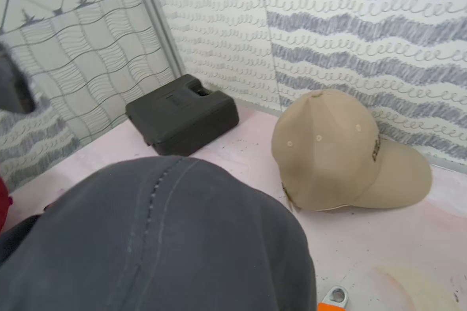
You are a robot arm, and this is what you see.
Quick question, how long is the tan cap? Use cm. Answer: 24 centimeters
